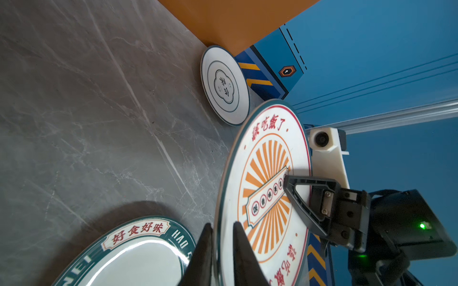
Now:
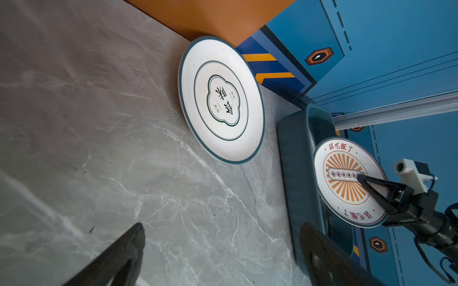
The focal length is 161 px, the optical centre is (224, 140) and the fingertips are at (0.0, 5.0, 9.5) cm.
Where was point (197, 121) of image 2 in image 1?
[208, 90]
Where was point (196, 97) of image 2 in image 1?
[208, 78]
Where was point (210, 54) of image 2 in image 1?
[218, 57]
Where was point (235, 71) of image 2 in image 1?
[232, 71]
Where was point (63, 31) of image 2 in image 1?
[151, 26]
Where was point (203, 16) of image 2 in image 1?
[214, 31]
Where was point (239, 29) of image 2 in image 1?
[237, 44]
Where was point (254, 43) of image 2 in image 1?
[246, 55]
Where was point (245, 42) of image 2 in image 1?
[240, 54]
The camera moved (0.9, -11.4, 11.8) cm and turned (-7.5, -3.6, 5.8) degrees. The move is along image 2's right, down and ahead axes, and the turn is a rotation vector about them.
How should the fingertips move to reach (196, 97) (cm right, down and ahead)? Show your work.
Same point in image 1: (208, 78)
Lens distortion: small, but non-square pixels can throw off triangulation
Estimated depth: about 21.2 cm
Right of the camera: about -3.7 cm
Down from the camera: about -5.3 cm
Offset = (right, down, depth) - fingertips = (-3.7, -5.3, 21.2) - (0.0, 5.0, 9.5) = (-3.7, -10.3, 11.7) cm
If I closed now, would that point be between the fingertips? no
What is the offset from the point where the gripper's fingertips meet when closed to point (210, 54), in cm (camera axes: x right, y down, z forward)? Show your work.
Same point in image 1: (218, 57)
Lens distortion: small, but non-square pixels can throw off triangulation
Estimated depth: about 23.6 cm
Right of the camera: about -2.0 cm
Down from the camera: about -11.9 cm
Offset = (right, down, depth) - fingertips = (-2.0, -11.9, 23.6) - (0.0, 5.0, 9.5) = (-2.0, -16.9, 14.1) cm
If I closed now, would that point be between the fingertips? no
